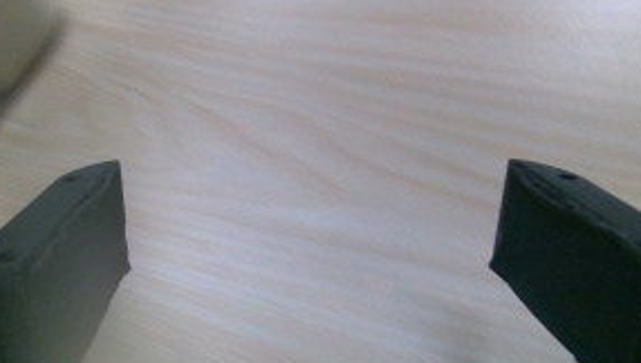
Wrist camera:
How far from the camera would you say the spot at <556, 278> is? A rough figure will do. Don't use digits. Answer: Nine centimetres
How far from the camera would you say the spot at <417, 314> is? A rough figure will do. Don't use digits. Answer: Fourteen centimetres
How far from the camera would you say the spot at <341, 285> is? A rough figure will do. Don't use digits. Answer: Fifteen centimetres
